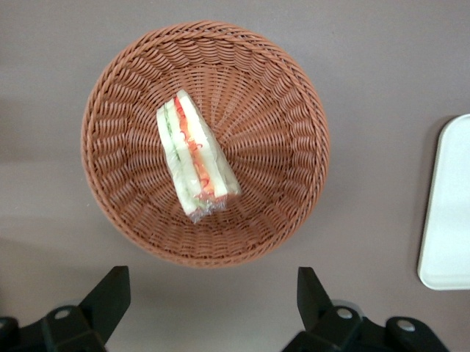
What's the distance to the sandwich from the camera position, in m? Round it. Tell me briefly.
Approximately 0.28 m.
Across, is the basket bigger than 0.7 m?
No
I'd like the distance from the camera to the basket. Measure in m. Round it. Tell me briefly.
That's 0.36 m.
